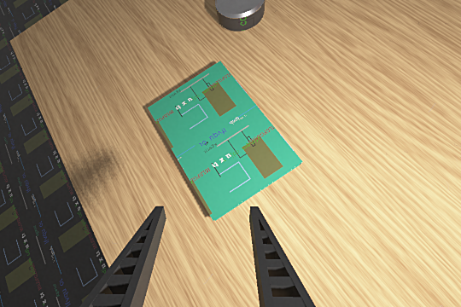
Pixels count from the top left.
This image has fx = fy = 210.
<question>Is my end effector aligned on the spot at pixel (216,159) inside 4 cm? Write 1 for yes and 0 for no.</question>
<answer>0</answer>
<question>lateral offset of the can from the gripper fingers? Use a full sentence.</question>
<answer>Lining my fingers up with the can takes a sideways move of 3.4 cm to the right.</answer>
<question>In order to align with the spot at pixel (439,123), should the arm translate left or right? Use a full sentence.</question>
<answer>In this image, the spot at pixel (439,123) sits on the gripper's right.</answer>
